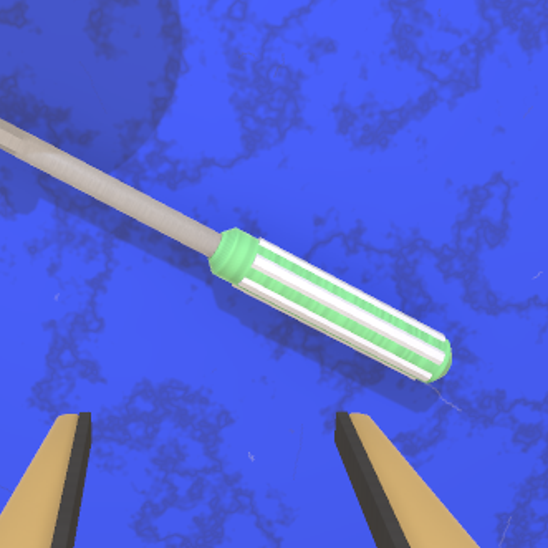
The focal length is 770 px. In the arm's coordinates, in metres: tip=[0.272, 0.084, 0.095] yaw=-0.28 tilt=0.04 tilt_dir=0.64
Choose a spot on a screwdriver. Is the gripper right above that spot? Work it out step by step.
Screwdriver: pixel (255, 265)
Going straight down, the gripper lands at: (188, 285)
Offset right in the picture: about 0.018 m
Offset up in the picture: about 0.011 m
Picture right, in the arm's axes = (cos(yaw), sin(yaw)) = (cos(-0.28), sin(-0.28)) = (0.961, -0.276)
Picture up, in the arm's axes = (-sin(yaw), cos(yaw)) = (0.276, 0.961)
Move = offset right * picture right + offset up * picture up = 0.018 * (0.961, -0.276) + 0.011 * (0.276, 0.961) = (0.020, 0.006) m
Goal = tip + move = (0.272, 0.084) + (0.020, 0.006) = (0.292, 0.090) m
Distance to move = sqrt(0.020^2 + 0.006^2) = 0.021 m
Lined up (within 0.02 m)? 0.021 >= 0.02, so no
